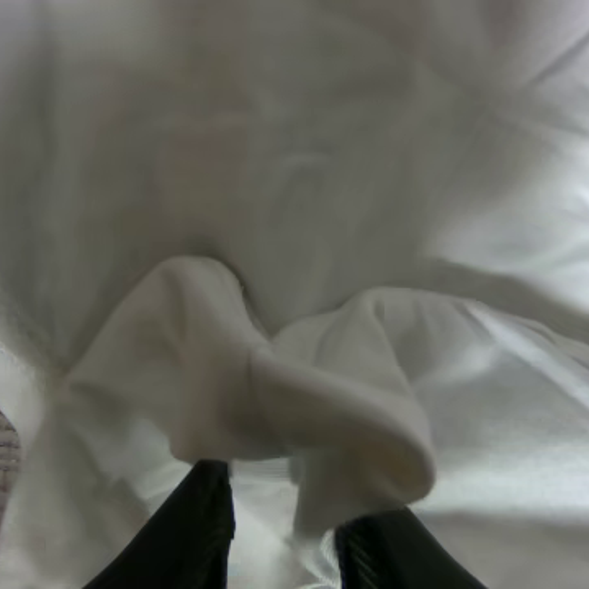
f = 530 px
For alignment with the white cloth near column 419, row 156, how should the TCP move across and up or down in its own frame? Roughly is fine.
The alignment correction needed for the white cloth near column 419, row 156 in the gripper's frame is 3 cm right and 5 cm up.

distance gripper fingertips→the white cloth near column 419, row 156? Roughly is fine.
The fingertips are 7 cm from the white cloth near column 419, row 156.

